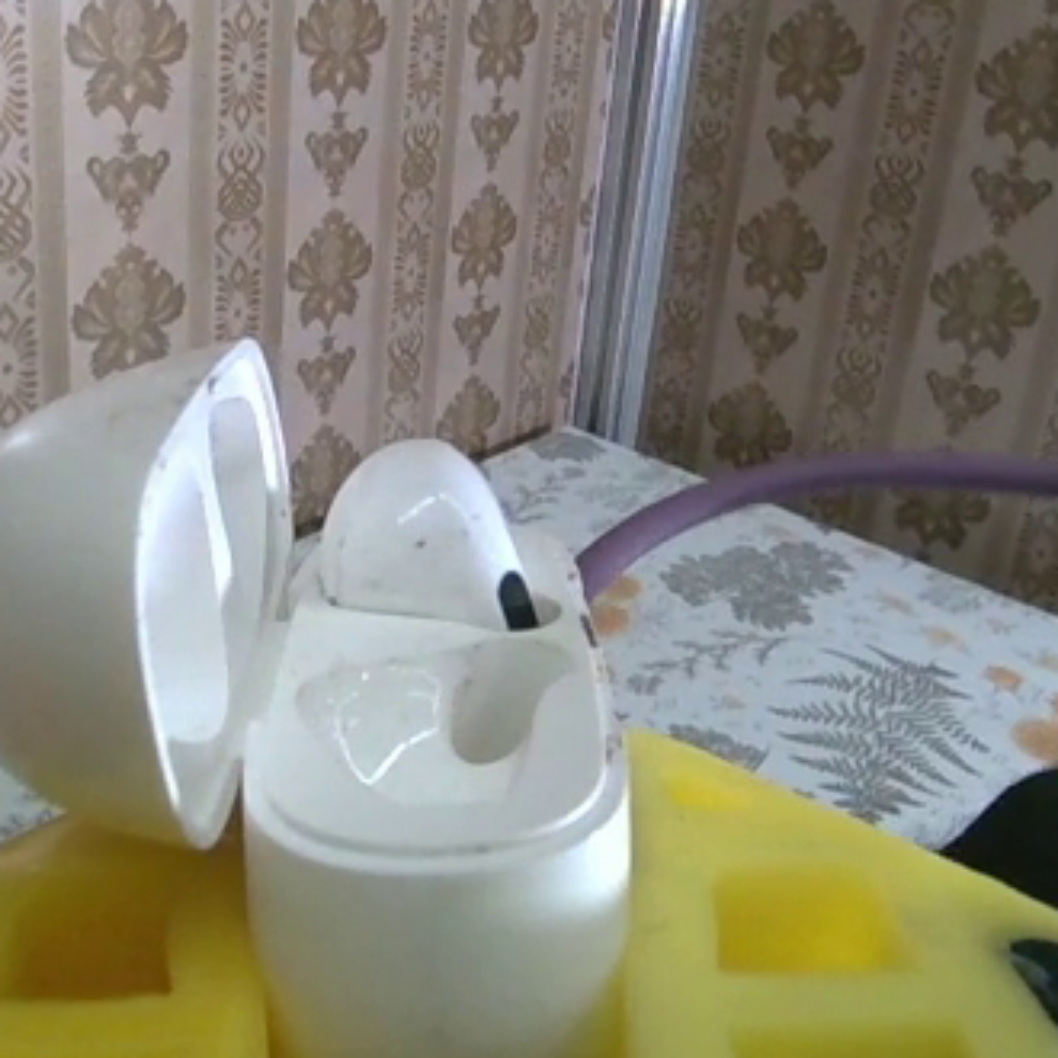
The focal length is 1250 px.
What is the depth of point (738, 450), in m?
0.925
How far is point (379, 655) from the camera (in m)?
0.076
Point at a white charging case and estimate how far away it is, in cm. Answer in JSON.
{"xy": [424, 764], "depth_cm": 6.5}
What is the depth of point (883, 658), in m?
0.677
